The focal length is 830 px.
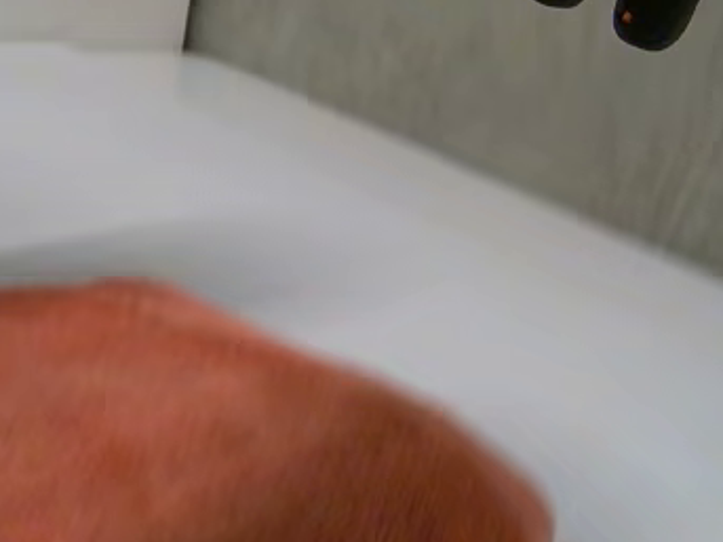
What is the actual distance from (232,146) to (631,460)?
385 millimetres

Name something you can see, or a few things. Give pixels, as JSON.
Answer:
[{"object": "towel", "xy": [36, 519]}]

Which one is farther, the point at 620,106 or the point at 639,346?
the point at 620,106

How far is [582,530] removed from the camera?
315 mm

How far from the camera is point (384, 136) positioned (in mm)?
793

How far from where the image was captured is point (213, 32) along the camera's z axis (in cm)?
92.1

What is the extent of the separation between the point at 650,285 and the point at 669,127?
0.454 feet

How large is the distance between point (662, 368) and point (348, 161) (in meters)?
0.312

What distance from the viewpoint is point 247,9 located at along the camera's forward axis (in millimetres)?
883

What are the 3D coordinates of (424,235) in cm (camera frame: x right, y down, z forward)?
(4.2, -2.4, 56.1)

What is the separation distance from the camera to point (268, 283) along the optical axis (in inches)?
16.98

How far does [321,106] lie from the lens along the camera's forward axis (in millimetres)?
841

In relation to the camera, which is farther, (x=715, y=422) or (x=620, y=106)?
(x=620, y=106)

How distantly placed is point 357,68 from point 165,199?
36.4cm

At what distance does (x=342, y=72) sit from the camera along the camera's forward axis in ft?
2.695

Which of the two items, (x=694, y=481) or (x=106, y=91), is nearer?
(x=694, y=481)

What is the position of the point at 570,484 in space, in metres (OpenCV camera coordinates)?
(0.082, 0.084, 0.340)

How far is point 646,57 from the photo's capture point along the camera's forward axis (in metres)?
0.644
